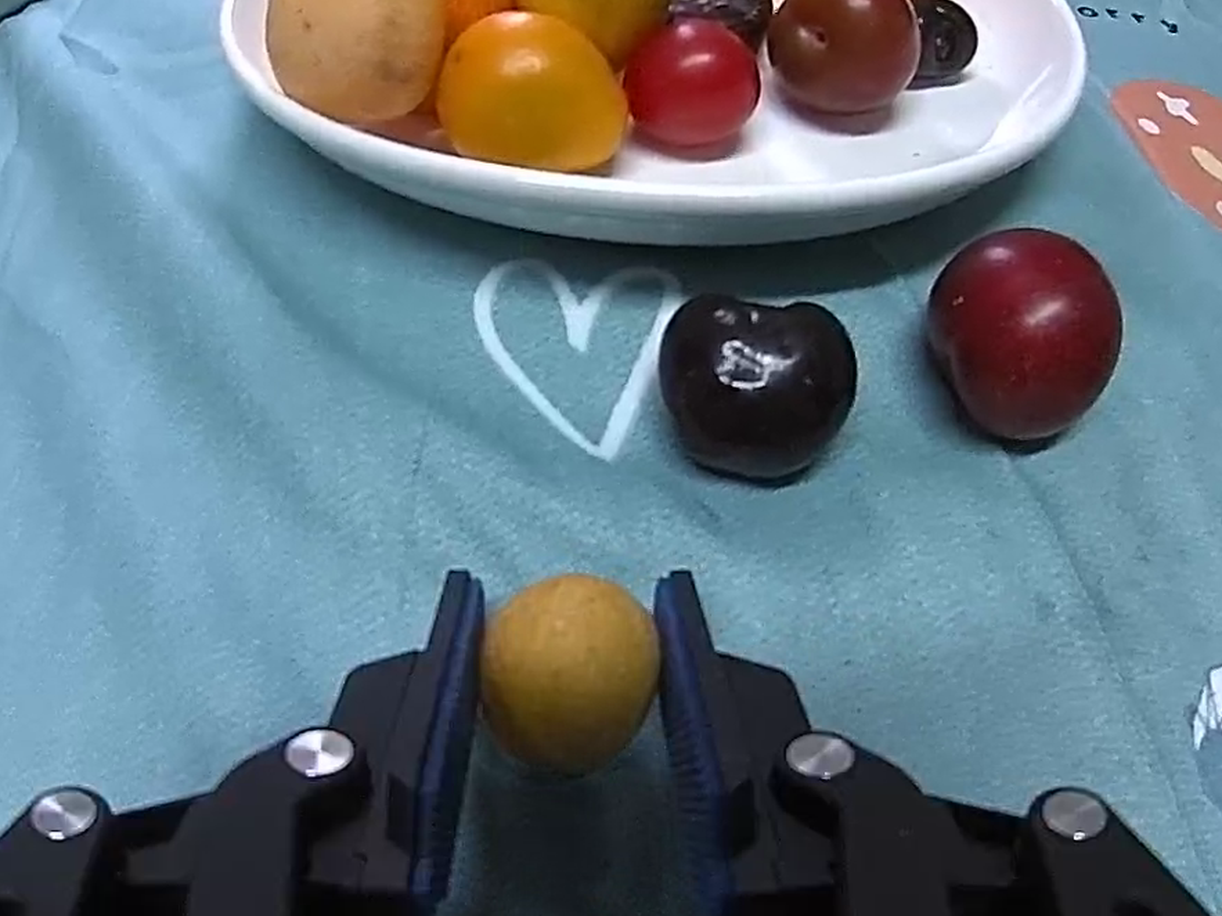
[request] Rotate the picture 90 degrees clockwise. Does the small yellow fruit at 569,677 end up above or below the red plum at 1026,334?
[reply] above
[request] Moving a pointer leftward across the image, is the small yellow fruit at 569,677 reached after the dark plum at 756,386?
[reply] yes
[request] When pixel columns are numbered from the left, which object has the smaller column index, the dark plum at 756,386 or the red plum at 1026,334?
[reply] the dark plum
